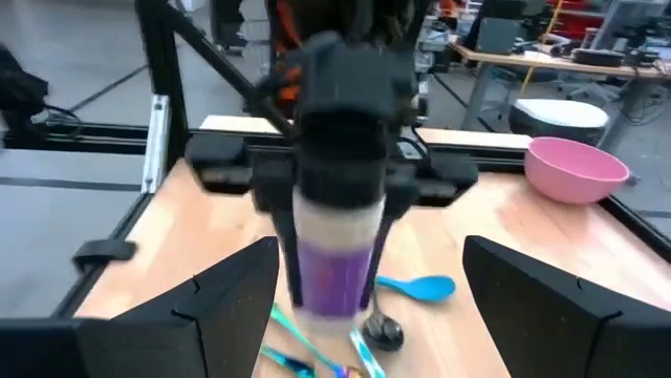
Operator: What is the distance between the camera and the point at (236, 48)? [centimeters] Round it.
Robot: Somewhere near 350 cm.
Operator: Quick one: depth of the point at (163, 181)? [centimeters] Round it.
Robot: Its depth is about 52 cm.
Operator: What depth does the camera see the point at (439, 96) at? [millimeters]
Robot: Roughly 3523 mm from the viewpoint.
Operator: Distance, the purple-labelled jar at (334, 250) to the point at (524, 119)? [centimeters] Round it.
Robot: That's roughly 190 cm.
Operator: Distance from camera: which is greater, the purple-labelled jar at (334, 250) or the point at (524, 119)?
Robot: Farther: the point at (524, 119)
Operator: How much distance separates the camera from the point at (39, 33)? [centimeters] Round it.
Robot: Around 403 cm.
